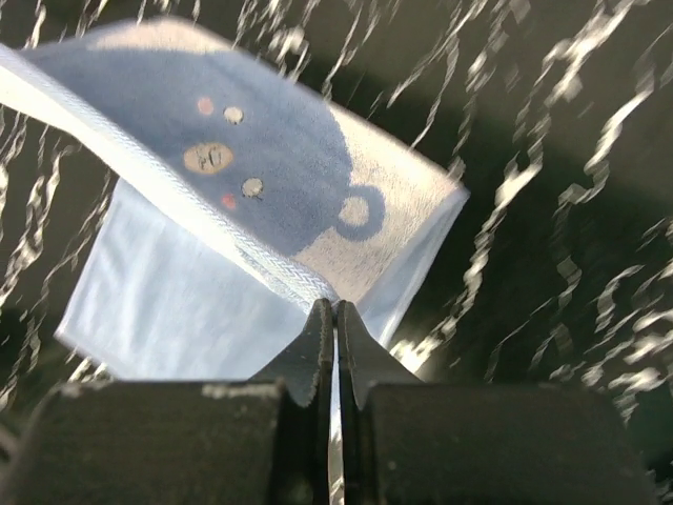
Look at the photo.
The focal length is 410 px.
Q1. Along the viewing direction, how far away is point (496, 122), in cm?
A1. ~26.6 cm

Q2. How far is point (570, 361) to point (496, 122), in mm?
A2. ~157 mm

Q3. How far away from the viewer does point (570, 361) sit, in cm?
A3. ~25.0 cm

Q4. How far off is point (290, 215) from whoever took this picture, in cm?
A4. ~26.8 cm

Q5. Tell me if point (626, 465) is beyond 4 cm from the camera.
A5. no

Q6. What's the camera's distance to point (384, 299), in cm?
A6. ~27.6 cm

